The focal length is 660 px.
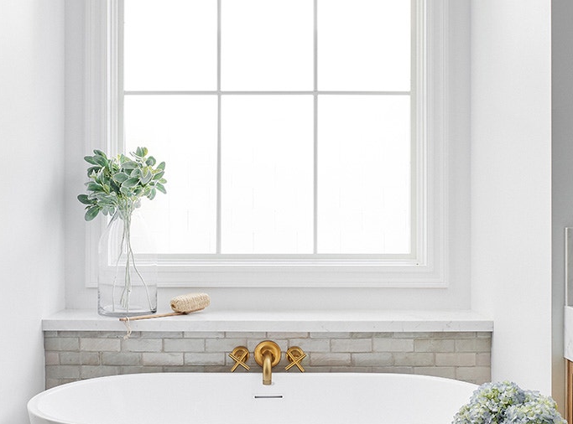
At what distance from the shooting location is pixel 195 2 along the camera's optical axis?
8.84ft

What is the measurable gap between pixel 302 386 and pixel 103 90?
1365 millimetres

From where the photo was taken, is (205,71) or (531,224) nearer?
(531,224)

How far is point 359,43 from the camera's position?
8.92ft

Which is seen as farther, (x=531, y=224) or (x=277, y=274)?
(x=277, y=274)

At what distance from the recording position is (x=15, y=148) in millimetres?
2086

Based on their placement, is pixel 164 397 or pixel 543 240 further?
pixel 164 397

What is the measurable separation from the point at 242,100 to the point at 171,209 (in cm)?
53

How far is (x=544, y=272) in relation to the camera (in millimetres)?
1918

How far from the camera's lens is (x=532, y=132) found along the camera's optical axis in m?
2.01

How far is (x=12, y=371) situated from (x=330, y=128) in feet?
4.90

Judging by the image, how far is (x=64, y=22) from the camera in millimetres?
2569

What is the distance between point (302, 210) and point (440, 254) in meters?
0.57

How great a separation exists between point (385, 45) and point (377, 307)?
3.49ft

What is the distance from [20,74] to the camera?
2131mm

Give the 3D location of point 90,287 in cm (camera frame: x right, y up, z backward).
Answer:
(-77, -30, -259)

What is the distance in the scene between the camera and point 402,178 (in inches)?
107

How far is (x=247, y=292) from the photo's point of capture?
2601 millimetres

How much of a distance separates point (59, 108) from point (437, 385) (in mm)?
1722

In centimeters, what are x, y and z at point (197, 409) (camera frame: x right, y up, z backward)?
(-31, -69, -232)

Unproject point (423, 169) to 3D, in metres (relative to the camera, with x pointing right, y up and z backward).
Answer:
(0.54, 0.17, -2.65)
